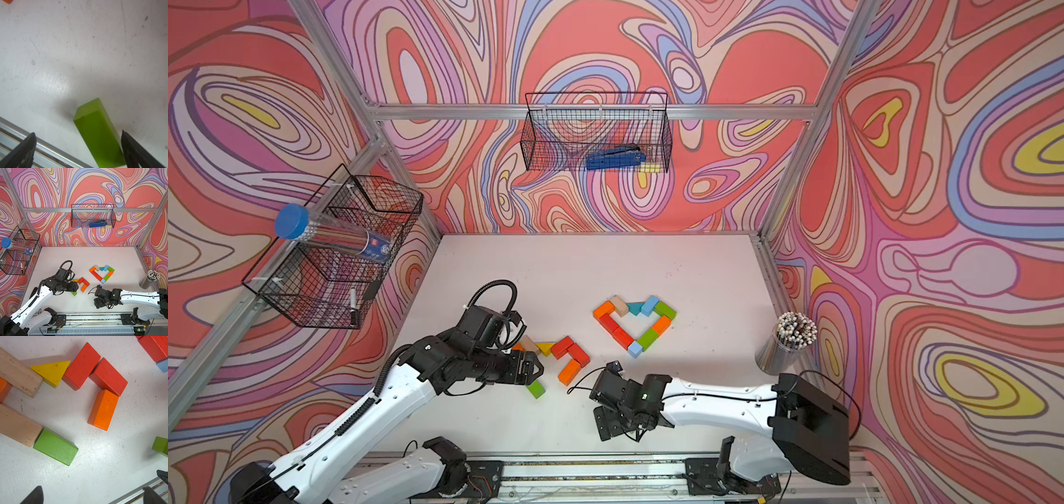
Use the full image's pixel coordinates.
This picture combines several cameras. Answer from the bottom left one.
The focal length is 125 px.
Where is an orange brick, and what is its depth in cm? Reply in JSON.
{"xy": [103, 410], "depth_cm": 20.5}
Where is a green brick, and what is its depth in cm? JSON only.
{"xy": [56, 446], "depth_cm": 18.2}
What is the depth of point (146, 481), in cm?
29.2
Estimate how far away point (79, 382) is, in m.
0.184
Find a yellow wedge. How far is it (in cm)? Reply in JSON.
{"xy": [52, 372], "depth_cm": 17.0}
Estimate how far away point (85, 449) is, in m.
0.228
